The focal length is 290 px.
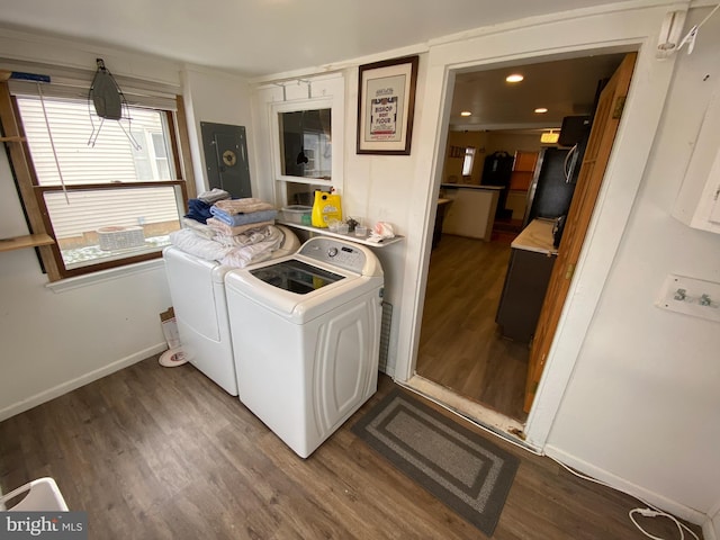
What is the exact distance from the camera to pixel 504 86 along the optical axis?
2.52m

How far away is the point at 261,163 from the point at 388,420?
2295 mm

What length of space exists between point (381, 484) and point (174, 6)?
2372 millimetres

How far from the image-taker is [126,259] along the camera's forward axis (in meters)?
2.10

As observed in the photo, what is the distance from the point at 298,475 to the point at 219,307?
100cm

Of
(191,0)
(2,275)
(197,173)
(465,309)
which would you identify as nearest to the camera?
(191,0)

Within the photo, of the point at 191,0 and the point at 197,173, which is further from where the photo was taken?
the point at 197,173

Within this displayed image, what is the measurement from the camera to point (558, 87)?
248cm

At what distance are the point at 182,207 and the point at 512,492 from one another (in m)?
2.89

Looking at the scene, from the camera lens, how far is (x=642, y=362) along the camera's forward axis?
4.30 feet

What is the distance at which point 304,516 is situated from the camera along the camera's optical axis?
1312 millimetres

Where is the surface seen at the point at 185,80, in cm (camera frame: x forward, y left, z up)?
(205, 125, 135)

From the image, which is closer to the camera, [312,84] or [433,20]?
[433,20]

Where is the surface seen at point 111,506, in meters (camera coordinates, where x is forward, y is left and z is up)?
(1.33, 1.15, -1.10)

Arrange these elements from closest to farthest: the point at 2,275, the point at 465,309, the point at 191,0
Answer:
the point at 191,0 → the point at 2,275 → the point at 465,309

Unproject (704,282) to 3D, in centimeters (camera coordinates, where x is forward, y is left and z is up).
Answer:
(113, -135, -5)

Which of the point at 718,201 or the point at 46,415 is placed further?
the point at 46,415

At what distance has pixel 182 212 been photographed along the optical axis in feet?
7.77

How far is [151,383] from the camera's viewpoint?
2.07m

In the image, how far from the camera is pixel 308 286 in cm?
152

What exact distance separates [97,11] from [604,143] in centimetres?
233

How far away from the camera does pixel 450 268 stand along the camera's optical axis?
14.2 feet

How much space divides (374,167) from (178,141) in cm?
156
